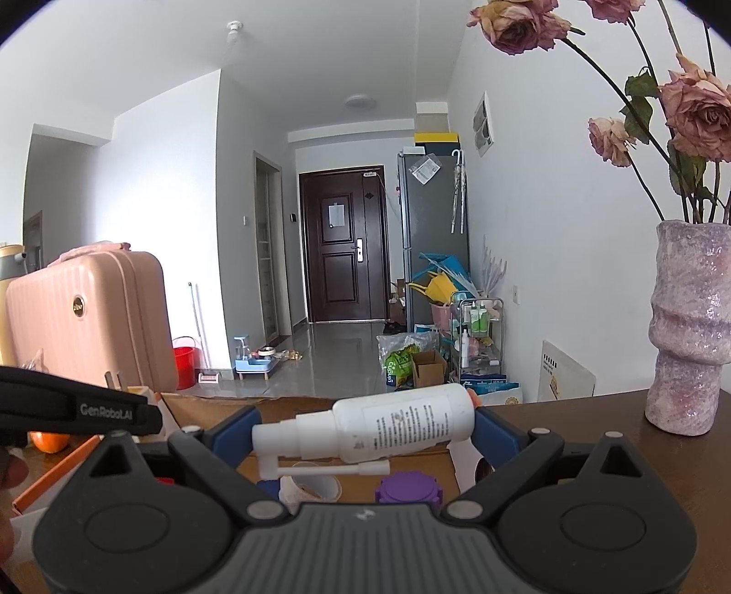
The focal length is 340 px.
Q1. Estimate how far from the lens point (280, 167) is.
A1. 3730 mm.

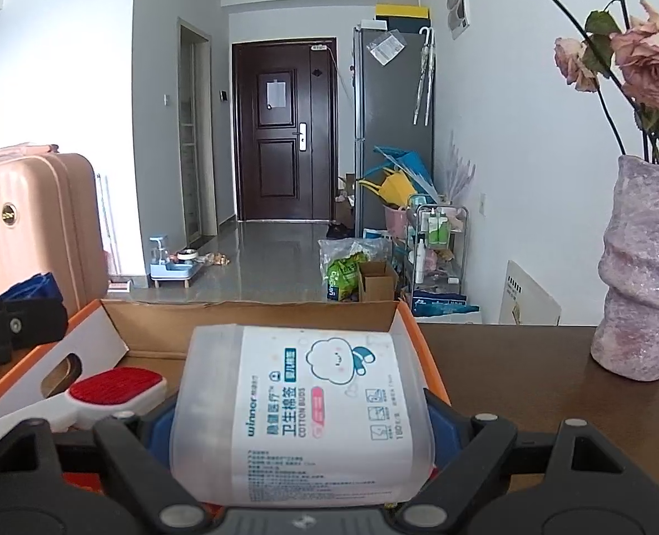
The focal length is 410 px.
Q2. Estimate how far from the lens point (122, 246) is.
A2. 2662 mm.

